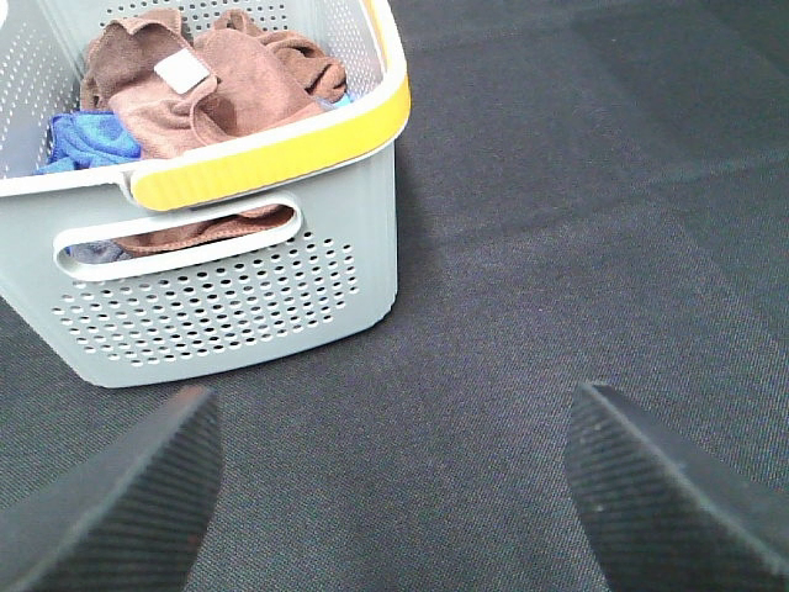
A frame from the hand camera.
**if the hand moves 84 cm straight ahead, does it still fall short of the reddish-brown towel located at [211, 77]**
No.

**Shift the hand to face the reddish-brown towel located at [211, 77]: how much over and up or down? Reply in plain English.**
In its own frame, the gripper should go toward the reddish-brown towel located at [211, 77] by 13.8 cm to the left and 4.2 cm up.

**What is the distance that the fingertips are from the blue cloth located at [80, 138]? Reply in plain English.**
The Euclidean distance from the gripper fingertips to the blue cloth located at [80, 138] is 44.5 cm.

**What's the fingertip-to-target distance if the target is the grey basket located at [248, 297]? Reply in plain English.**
Distance from the claw tips to the grey basket located at [248, 297] is estimated at 25.8 cm.

